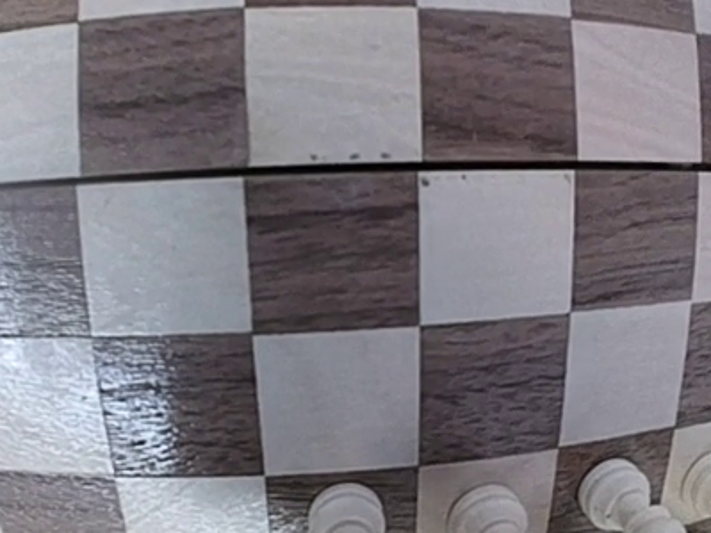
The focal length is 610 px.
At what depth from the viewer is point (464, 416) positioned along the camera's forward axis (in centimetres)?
11.6

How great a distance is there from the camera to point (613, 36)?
10.6 centimetres

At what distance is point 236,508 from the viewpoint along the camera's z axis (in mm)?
114

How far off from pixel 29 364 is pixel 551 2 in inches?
4.79

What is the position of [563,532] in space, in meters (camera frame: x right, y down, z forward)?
(0.048, 0.061, 0.125)

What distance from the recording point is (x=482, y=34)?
10.3cm

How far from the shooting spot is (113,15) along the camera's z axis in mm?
95

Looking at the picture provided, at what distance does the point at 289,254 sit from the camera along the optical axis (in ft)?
0.35

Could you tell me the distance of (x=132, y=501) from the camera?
0.367 ft

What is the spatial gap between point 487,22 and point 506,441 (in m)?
0.08

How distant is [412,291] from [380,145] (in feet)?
0.09

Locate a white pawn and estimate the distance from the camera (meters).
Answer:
(350,528), 0.109 meters

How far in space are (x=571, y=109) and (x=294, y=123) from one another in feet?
0.17

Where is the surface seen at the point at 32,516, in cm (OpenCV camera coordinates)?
(-6.9, 5.4, 11.0)

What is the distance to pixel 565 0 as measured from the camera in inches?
4.07
